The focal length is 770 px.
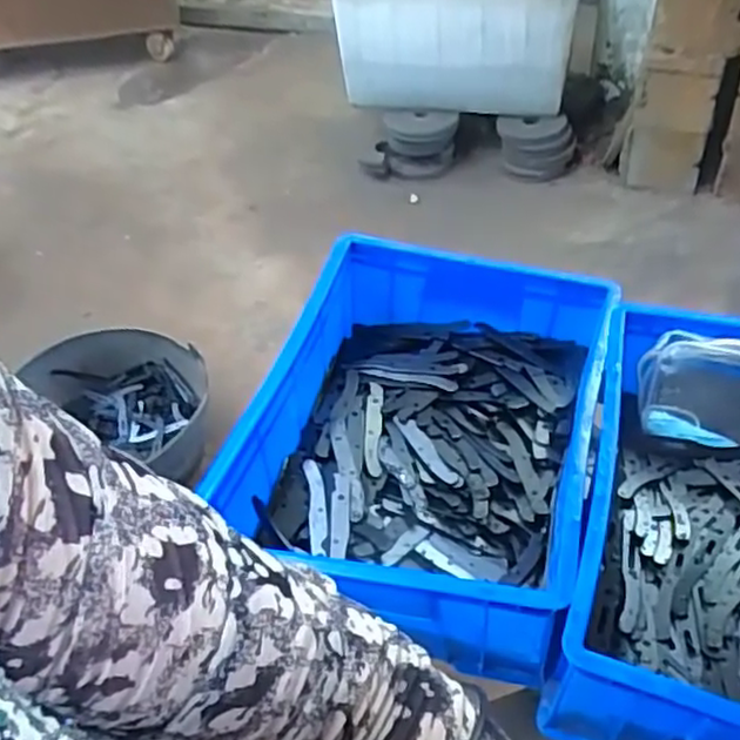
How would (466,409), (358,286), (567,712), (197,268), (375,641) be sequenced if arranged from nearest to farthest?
(375,641) < (567,712) < (466,409) < (358,286) < (197,268)

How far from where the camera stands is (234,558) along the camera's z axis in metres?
0.26

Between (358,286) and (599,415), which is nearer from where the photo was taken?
(599,415)

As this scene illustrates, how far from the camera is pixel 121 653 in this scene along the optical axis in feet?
0.74

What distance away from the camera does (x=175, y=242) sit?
86.96 inches

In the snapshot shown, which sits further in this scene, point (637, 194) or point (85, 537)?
point (637, 194)

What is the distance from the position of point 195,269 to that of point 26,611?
2046 millimetres

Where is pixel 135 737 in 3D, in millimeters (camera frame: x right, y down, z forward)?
(-75, 118, 243)

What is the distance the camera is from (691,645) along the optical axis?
581 millimetres

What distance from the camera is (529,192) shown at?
2.30 m

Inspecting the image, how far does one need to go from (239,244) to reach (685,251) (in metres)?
1.24

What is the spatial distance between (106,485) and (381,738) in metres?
0.14

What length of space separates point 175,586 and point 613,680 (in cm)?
35.7

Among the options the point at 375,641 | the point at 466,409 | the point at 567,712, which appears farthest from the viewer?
the point at 466,409

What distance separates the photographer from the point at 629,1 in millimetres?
2309

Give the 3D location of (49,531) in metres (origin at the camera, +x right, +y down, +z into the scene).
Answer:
(-0.087, 0.045, 0.215)

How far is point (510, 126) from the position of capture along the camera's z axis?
230.7 cm

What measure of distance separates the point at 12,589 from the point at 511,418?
618mm

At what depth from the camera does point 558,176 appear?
7.740 feet

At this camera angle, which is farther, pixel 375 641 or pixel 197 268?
pixel 197 268

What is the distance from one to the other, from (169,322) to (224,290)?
26.6 cm

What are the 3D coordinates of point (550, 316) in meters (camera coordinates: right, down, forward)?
(0.197, -0.057, 0.836)

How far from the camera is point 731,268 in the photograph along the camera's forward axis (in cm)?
214.0
